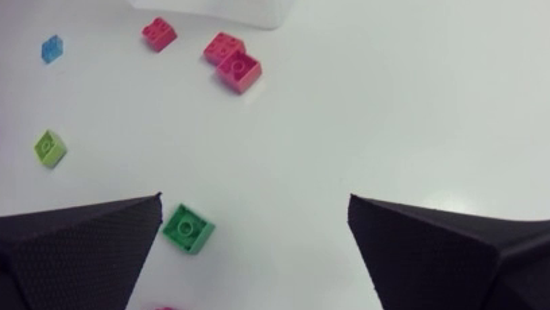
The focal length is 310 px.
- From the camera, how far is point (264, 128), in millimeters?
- ~285 mm.
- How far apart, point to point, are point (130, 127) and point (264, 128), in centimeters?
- ~14.6 cm.
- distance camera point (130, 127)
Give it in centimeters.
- ~30.2 cm.
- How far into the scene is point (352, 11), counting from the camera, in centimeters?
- ~32.3 cm.
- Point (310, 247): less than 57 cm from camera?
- Yes.
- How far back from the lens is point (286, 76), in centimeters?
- ~30.2 cm.
